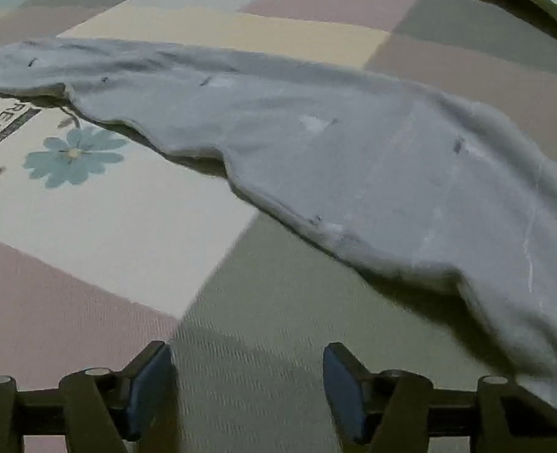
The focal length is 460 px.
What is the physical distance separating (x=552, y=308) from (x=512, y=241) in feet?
0.185

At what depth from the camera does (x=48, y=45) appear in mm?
423

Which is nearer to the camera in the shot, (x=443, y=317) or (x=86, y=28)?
(x=443, y=317)

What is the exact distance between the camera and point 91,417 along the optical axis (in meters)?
0.069

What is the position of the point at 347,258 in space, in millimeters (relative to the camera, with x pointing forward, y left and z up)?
(202, -31, -14)

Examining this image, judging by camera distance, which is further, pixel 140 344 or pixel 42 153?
pixel 42 153

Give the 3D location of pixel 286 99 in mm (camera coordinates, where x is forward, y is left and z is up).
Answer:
(318, -6, 90)

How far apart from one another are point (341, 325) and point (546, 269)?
0.113 meters

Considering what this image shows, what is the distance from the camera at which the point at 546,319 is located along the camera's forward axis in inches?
5.96

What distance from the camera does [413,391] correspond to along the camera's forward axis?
8.4 centimetres

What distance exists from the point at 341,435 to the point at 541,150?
24.0 centimetres

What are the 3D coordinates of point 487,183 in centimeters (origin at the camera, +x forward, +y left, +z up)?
(24.8, -12.2, 2.6)

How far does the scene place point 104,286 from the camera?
0.626 ft

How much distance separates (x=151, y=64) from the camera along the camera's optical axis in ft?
1.195

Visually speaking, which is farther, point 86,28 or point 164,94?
point 86,28

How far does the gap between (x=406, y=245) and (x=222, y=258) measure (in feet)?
0.283

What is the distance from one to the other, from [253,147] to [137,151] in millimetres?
72

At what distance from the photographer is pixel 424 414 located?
2.93 inches

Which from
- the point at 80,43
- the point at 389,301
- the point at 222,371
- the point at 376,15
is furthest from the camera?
the point at 376,15

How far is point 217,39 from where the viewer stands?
40.7 centimetres

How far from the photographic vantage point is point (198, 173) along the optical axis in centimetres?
25.4

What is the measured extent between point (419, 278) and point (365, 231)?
41mm

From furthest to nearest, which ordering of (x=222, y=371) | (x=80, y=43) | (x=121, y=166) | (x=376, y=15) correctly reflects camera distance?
1. (x=376, y=15)
2. (x=80, y=43)
3. (x=121, y=166)
4. (x=222, y=371)
